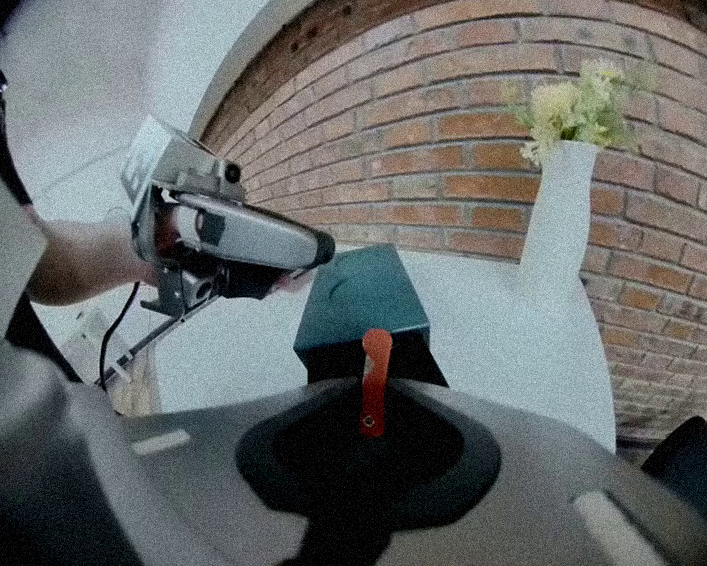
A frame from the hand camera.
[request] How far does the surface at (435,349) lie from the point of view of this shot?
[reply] 24.2 cm
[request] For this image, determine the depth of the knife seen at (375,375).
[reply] 10.3 cm
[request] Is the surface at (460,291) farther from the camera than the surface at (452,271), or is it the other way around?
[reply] the surface at (452,271)
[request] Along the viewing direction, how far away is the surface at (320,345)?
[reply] 20.4 cm
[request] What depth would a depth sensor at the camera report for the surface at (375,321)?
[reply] 21.3 cm
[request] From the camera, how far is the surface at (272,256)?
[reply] 12.3 cm
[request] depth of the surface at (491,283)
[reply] 31.6 cm
